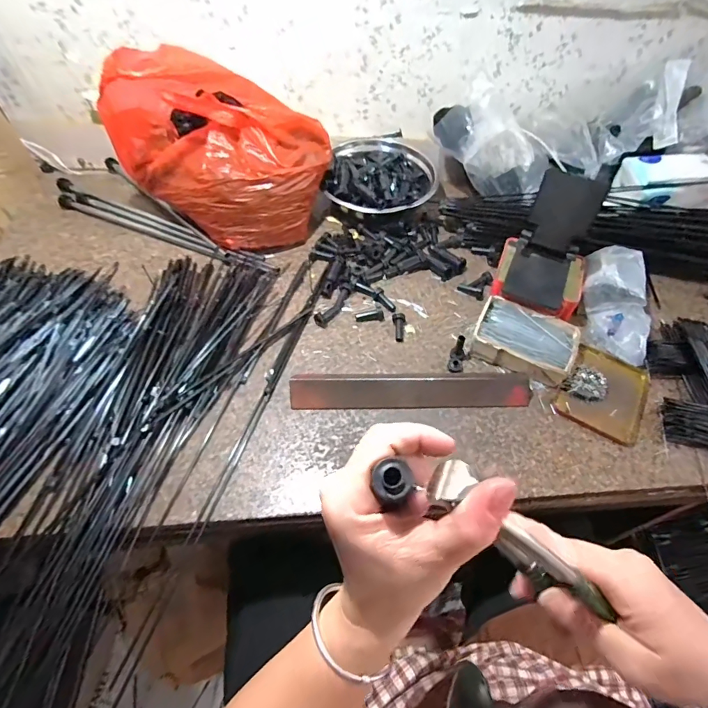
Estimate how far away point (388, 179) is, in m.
0.645
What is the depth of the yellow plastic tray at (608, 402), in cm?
53.0
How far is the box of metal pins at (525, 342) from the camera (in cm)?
54.7
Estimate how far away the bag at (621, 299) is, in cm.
59.0
